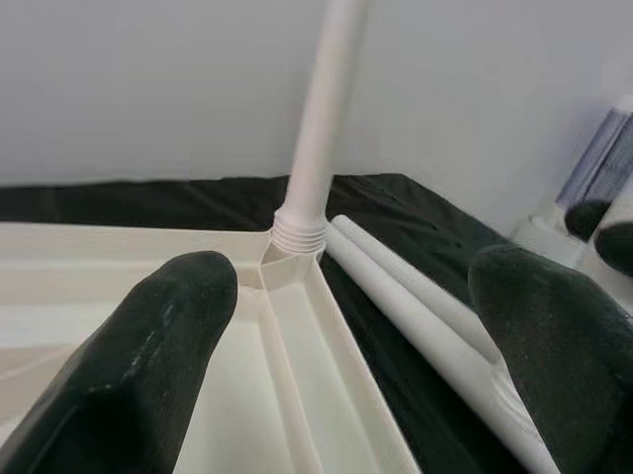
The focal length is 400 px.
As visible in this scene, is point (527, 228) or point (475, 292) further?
point (527, 228)

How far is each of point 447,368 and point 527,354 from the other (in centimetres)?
26.6

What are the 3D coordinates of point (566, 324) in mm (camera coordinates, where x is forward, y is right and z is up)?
(69, 43, -15)

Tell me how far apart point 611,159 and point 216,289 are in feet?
3.532

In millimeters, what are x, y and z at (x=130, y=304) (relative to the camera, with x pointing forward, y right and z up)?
(69, -33, -12)

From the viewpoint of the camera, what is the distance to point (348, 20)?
0.927 ft

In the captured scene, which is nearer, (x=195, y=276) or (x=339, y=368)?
(x=195, y=276)

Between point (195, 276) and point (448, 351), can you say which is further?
point (448, 351)

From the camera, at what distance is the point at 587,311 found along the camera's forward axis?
0.067 meters

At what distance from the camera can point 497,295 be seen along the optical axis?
90 mm

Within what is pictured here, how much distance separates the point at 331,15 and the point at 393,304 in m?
0.252

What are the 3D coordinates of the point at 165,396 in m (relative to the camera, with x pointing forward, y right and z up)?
(0.064, -0.025, -0.026)

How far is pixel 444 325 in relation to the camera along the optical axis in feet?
1.167

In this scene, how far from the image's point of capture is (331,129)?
1.047 feet

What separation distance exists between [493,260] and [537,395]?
29 mm

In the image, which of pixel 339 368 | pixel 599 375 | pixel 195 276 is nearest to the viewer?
pixel 599 375

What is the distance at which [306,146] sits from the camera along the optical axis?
0.325 metres

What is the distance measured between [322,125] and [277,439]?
0.227m

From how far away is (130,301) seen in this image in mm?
70

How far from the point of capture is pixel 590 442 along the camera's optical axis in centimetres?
6.3

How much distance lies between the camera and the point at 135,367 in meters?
0.057

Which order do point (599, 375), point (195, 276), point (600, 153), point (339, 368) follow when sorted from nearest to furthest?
1. point (599, 375)
2. point (195, 276)
3. point (339, 368)
4. point (600, 153)

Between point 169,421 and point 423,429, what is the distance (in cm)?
26.3
